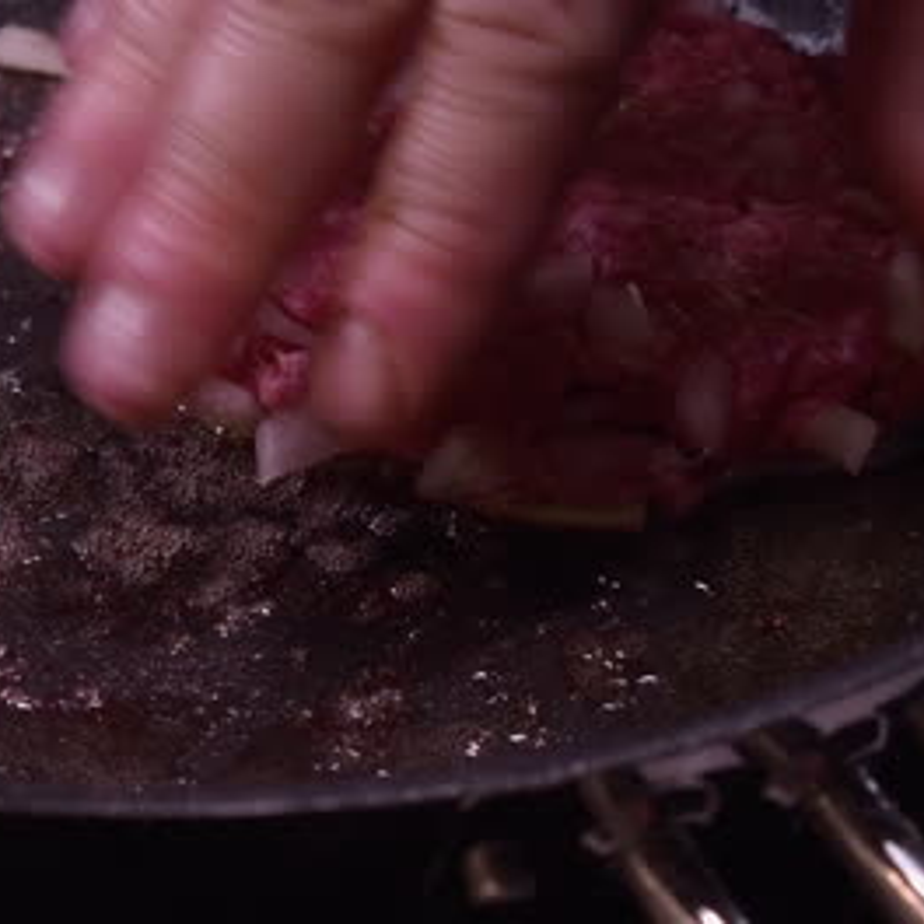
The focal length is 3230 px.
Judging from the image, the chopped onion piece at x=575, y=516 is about 20 mm long.
